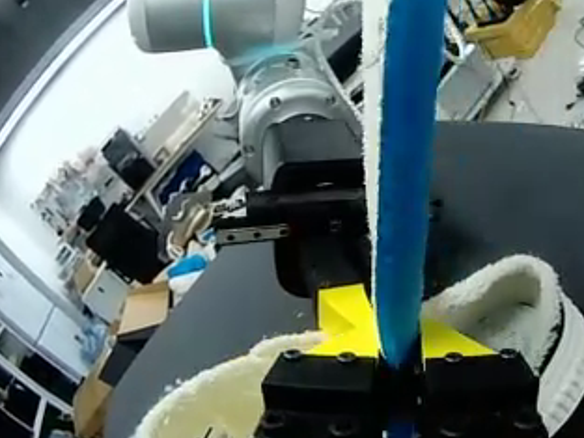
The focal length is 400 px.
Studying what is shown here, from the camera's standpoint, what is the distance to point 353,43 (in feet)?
3.900

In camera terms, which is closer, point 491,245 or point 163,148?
point 491,245

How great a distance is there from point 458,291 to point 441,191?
15.5cm

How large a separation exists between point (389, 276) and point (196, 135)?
4278 mm

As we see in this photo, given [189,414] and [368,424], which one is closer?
[368,424]

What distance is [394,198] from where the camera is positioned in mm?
66

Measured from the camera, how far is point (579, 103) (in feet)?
3.991

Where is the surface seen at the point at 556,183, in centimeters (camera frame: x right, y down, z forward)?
(17.1, -2.0, 21.4)

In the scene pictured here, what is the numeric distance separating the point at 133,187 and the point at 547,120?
13.335 ft

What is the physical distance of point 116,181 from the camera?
4395 millimetres

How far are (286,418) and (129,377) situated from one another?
2.162 ft

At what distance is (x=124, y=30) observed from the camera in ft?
13.141

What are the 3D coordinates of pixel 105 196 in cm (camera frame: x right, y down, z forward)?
(-228.9, -19.9, 440.4)

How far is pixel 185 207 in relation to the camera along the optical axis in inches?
57.15

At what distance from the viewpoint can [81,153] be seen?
13.884 feet

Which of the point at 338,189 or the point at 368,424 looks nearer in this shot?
the point at 368,424

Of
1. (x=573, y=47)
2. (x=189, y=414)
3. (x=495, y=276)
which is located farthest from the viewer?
(x=573, y=47)

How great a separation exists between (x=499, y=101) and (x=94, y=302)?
3851mm

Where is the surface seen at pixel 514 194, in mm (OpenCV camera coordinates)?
(152, -15, 241)

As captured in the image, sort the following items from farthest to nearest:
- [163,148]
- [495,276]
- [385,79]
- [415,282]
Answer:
1. [163,148]
2. [495,276]
3. [415,282]
4. [385,79]

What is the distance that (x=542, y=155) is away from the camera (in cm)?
23.9

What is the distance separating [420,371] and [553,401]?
0.097 meters

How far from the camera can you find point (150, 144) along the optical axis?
169.90 inches
